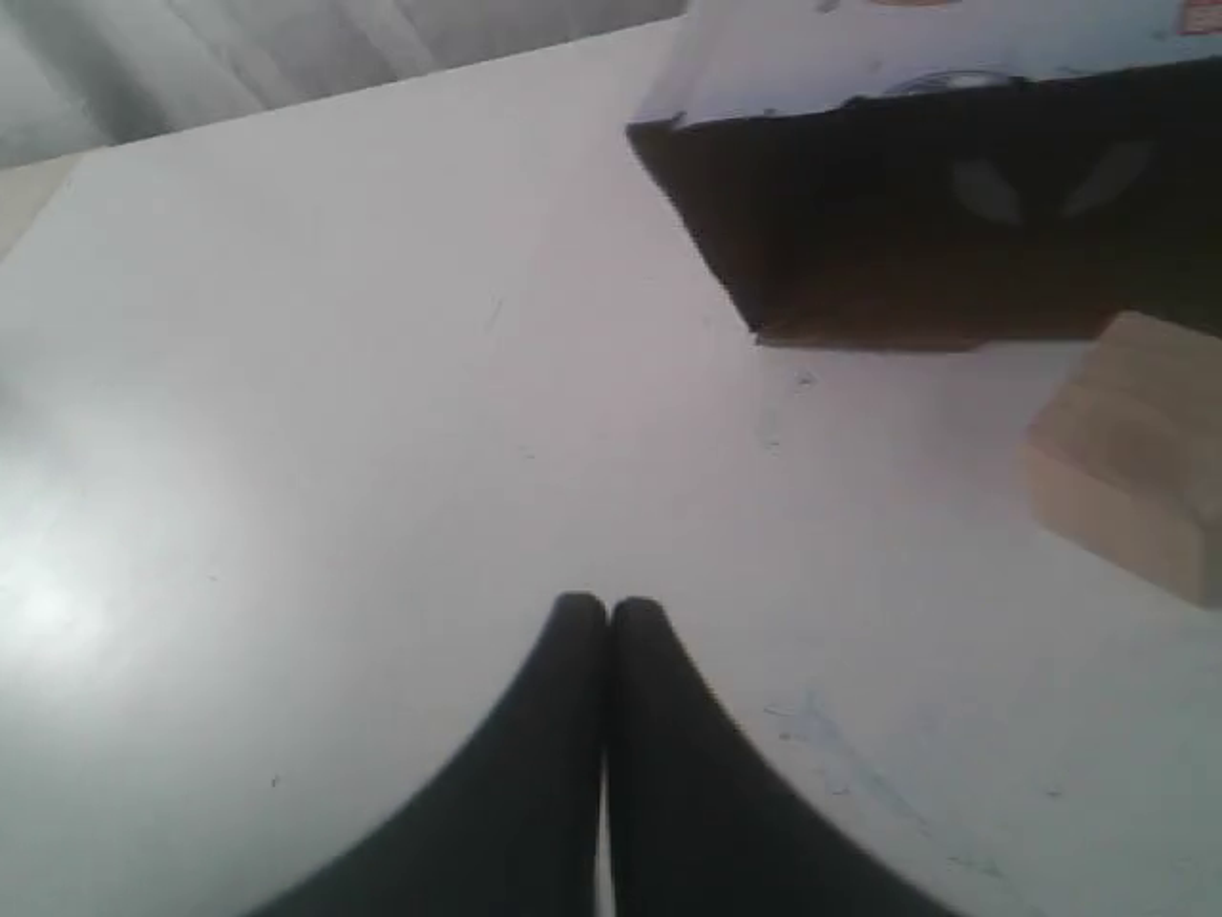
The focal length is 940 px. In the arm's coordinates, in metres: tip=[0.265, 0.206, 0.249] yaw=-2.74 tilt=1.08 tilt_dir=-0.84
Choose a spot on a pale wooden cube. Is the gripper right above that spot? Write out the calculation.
Pale wooden cube: pixel (1121, 457)
Where the gripper would land: below the image
Offset right in the image ≈ 0.073 m
Offset up in the image ≈ 0.119 m
Image right, in the arm's axes = (cos(yaw), sin(yaw)) = (cos(-2.74), sin(-2.74)) = (-0.920, -0.391)
Image up, in the arm's axes = (-sin(yaw), cos(yaw)) = (0.391, -0.920)
Move = offset right × image right + offset up × image up = 0.073 × (-0.920, -0.391) + 0.119 × (0.391, -0.920) = (-0.021, -0.138) m
Target = tip + move = (0.265, 0.206) + (-0.021, -0.138) = (0.244, 0.068) m
Length of the move = √((-0.021)² + (-0.138)²) = 0.140 m
Lined up (within 0.02 m)? 0.140 ≥ 0.02, so no
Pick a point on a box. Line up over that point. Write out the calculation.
Box: pixel (902, 172)
Where the gripper would land: below the image
Offset right in the image ≈ 0.030 m
Offset up in the image ≈ 0.339 m
Image right, in the arm's axes = (cos(yaw), sin(yaw)) = (cos(-2.74), sin(-2.74)) = (-0.920, -0.391)
Image up, in the arm's axes = (-sin(yaw), cos(yaw)) = (0.391, -0.920)
Move = offset right × image right + offset up × image up = 0.030 × (-0.920, -0.391) + 0.339 × (0.391, -0.920) = (0.105, -0.324) m
Target = tip + move = (0.265, 0.206) + (0.105, -0.324) = (0.370, -0.118) m
Length of the move = √(0.105² + (-0.324)²) = 0.341 m
Lined up to begin with (within 0.02 m)? 0.341 ≥ 0.02, so no
